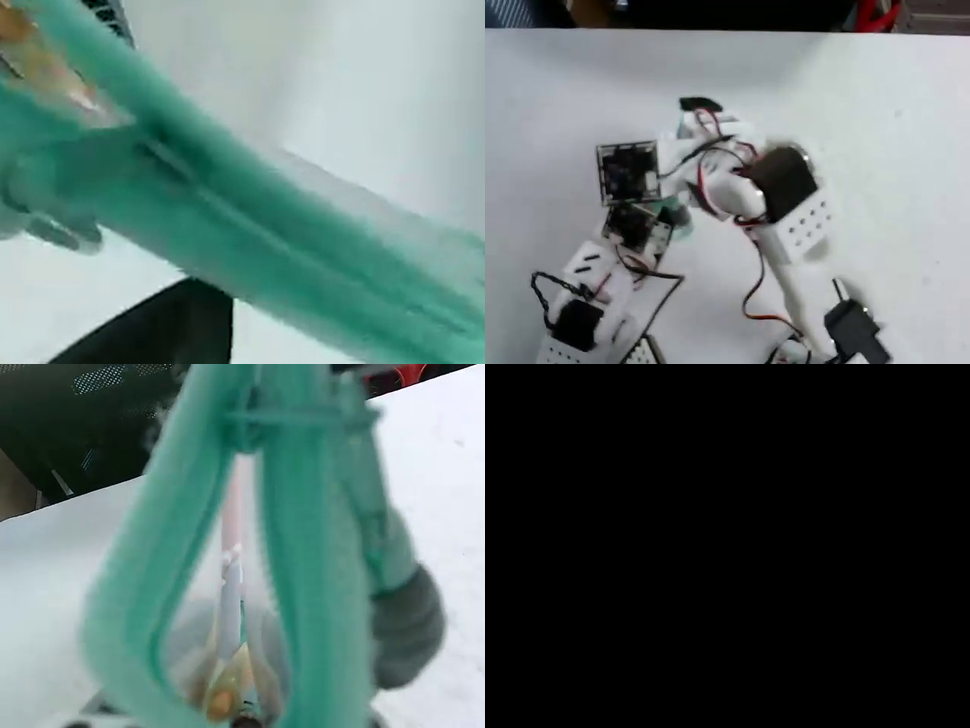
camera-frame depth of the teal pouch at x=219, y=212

around 12.1 centimetres

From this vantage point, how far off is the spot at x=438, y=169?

around 38.8 centimetres

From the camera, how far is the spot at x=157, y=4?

around 31.3 centimetres

